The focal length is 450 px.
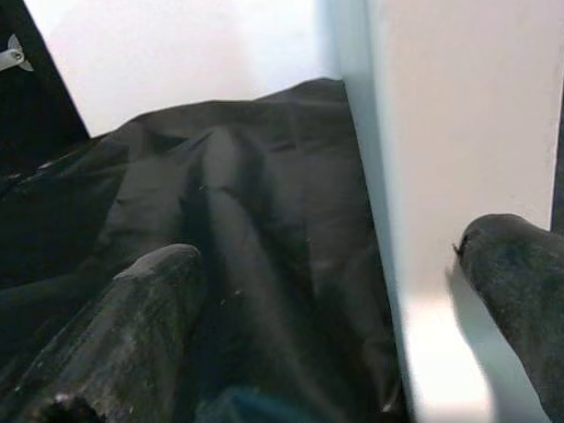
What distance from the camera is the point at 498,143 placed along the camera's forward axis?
9.9 cm

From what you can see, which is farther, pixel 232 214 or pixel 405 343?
pixel 232 214

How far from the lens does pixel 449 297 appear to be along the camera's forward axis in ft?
0.373

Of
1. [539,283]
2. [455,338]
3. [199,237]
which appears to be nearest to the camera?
[539,283]

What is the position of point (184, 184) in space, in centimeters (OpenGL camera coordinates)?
(-8.6, 2.4, -39.5)

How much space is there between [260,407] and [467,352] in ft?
0.306

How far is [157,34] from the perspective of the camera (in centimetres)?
61.0

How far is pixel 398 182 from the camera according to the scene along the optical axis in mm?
104

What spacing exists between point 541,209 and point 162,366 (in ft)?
0.297

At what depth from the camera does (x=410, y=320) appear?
121 mm

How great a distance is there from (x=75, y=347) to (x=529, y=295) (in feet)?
0.245

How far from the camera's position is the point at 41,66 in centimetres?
62.4

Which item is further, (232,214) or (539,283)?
(232,214)

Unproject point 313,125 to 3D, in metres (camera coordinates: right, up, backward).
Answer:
(0.033, 0.088, -0.453)

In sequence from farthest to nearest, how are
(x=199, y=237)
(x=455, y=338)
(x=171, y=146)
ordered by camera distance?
(x=171, y=146), (x=199, y=237), (x=455, y=338)

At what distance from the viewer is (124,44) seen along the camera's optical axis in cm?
61.5

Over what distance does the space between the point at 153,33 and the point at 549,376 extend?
640 millimetres

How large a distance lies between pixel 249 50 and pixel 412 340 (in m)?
0.575

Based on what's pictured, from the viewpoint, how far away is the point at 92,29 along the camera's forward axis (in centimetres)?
60.7

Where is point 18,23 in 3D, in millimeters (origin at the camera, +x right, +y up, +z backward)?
(-353, 252, -600)

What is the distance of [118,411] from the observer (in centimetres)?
6.3

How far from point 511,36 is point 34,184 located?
505mm
